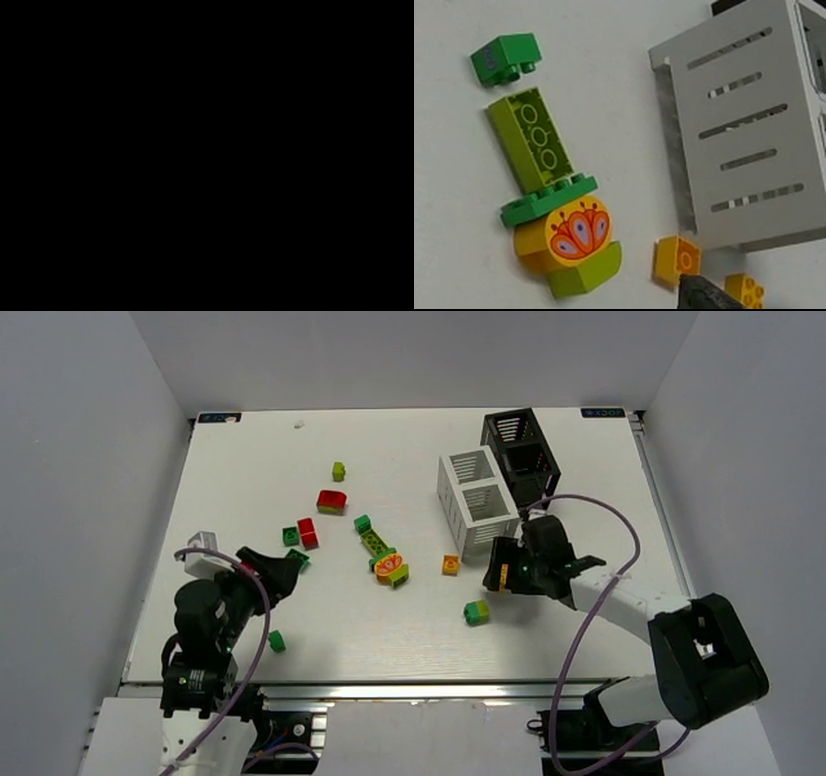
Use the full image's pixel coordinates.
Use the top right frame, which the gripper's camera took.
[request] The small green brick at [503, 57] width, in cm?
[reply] Around 2.7 cm, I'd say.
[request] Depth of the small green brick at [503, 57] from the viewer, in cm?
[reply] Estimated at 38.0 cm.
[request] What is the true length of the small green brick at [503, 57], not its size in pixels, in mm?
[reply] I'd guess 44 mm.
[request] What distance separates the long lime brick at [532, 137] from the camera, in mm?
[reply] The camera is 394 mm from the long lime brick at [532, 137].
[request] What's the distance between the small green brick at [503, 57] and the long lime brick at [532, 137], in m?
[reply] They're about 0.054 m apart.
